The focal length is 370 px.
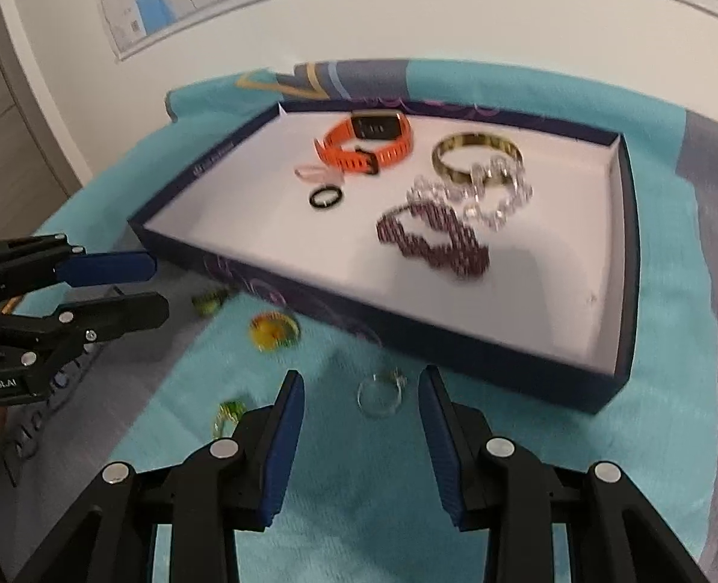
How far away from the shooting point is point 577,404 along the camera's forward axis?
114 millimetres

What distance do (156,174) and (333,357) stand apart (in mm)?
328

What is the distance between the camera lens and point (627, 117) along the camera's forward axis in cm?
21.2

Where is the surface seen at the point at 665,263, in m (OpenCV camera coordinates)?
(0.167, -0.015, 0.150)

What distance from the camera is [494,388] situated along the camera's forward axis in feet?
0.439

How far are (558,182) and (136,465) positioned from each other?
0.939ft

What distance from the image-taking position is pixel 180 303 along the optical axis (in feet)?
0.666

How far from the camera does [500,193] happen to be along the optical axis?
20.5cm

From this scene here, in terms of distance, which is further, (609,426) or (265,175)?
(265,175)

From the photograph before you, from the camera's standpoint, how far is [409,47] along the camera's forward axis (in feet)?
0.974

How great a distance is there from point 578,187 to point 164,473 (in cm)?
25.2

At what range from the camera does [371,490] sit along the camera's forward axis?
119 mm

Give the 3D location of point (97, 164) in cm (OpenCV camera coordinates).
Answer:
(-90.8, -43.9, 99.0)

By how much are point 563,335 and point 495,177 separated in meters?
0.108

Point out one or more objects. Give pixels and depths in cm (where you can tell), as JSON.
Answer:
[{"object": "dark blue tray", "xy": [453, 347], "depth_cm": 12.7}, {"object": "tortoiseshell bangle", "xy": [478, 154]}, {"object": "purple beaded bracelet", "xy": [432, 236]}, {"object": "gold ring", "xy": [229, 414]}, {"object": "silver ring", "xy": [380, 393]}, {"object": "clear bead bracelet", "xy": [496, 200]}]

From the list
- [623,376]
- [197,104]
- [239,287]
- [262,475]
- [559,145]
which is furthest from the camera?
[197,104]

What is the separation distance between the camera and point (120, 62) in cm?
52.6

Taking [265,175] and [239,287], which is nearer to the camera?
[239,287]
